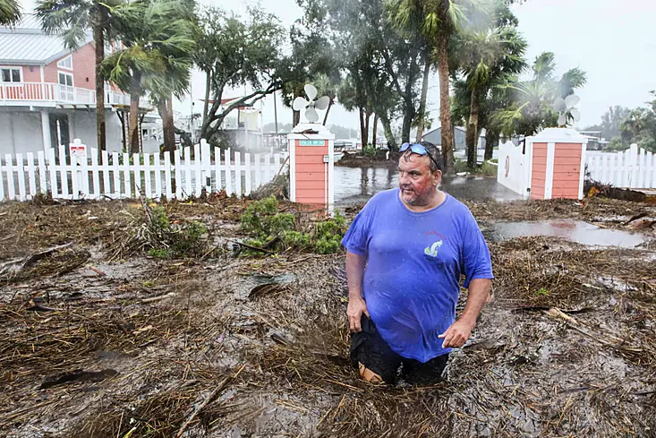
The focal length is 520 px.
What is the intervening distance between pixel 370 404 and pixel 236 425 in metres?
0.70

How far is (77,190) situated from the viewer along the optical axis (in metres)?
10.8

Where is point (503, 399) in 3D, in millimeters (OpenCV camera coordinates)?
(966, 997, 2859)

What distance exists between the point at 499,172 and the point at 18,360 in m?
15.7

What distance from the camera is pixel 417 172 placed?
2.64m

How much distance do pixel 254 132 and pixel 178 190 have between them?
36.6 m

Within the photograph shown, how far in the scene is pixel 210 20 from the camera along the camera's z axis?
97.7 ft

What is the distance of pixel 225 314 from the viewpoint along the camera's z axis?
158 inches

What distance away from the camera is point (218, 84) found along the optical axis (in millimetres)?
31519

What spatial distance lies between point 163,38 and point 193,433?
1947 centimetres

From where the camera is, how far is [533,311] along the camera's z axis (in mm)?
4249

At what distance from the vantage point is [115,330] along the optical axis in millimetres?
3668

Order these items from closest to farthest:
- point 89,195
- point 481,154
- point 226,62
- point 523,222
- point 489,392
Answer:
point 489,392 → point 523,222 → point 89,195 → point 226,62 → point 481,154

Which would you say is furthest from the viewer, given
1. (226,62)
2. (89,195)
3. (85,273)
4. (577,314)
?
(226,62)

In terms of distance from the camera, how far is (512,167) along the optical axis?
14.5 metres

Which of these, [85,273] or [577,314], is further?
[85,273]

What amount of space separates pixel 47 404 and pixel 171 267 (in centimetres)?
275

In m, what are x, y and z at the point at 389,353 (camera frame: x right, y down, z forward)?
(0.34, 0.74, 2.85)

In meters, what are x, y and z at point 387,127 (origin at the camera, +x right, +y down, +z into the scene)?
(3.88, -5.91, 33.73)

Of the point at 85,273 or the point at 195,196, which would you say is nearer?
the point at 85,273

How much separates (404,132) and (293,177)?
21297 mm

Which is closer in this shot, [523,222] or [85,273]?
[85,273]

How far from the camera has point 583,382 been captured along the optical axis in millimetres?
3034
